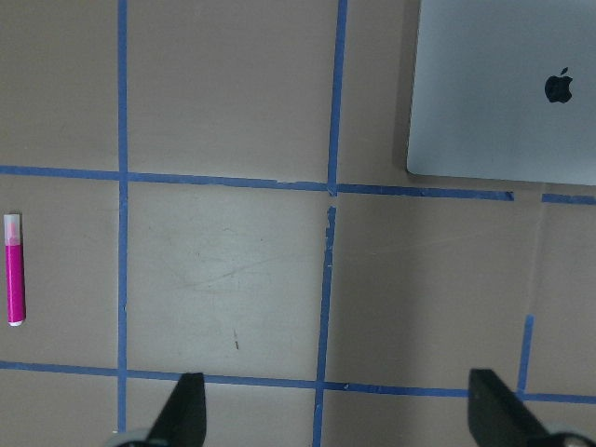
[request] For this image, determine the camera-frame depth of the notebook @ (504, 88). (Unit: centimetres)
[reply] 45.9 cm
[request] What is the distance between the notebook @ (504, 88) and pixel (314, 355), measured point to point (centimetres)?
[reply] 36.6 cm
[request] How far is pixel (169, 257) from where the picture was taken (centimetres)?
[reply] 49.7 cm
